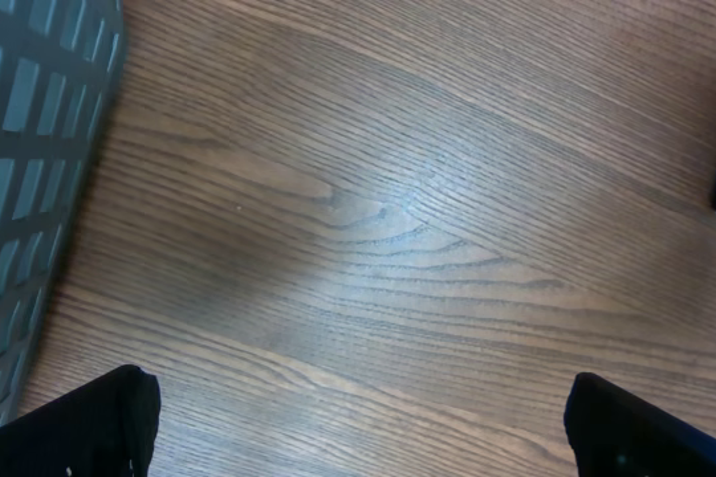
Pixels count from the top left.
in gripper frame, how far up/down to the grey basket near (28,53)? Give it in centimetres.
6.5 up
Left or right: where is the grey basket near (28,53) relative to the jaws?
left
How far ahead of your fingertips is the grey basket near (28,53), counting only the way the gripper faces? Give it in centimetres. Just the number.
8.8
